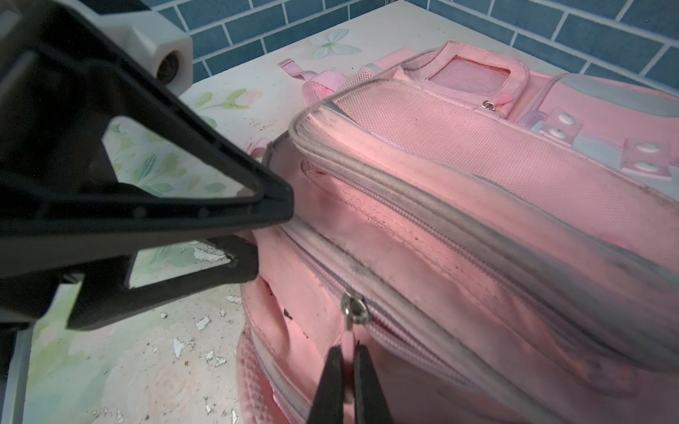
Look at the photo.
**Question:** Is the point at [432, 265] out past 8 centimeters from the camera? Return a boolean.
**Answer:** true

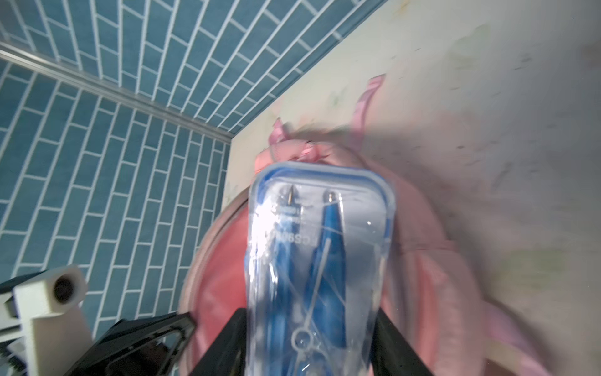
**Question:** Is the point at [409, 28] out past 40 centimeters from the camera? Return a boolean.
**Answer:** false

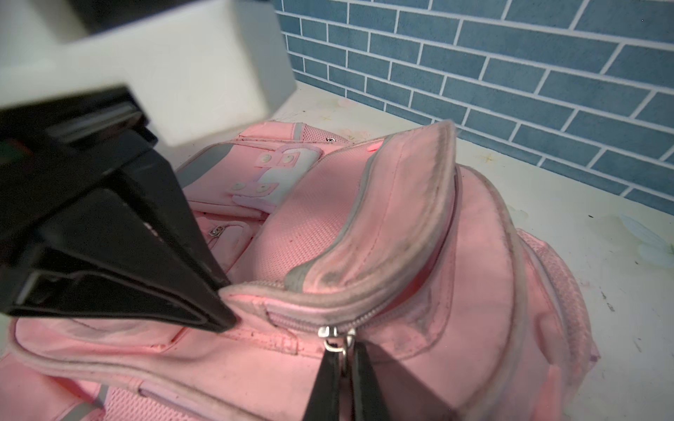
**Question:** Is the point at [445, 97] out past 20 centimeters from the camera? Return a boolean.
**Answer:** true

